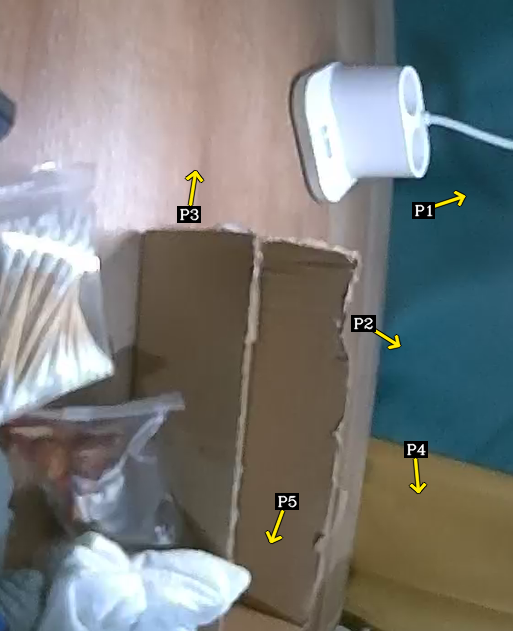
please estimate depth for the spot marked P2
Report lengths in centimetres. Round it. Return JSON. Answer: {"estimate_cm": 59}
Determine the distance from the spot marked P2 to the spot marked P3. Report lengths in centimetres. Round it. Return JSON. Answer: {"estimate_cm": 37}
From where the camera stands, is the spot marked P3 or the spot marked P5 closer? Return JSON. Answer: {"estimate": "spot marked P3"}
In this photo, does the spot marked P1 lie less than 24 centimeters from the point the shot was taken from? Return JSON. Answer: {"estimate": false}
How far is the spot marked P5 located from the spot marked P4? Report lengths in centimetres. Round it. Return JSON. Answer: {"estimate_cm": 28}
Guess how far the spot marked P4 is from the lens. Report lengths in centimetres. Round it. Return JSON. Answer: {"estimate_cm": 57}
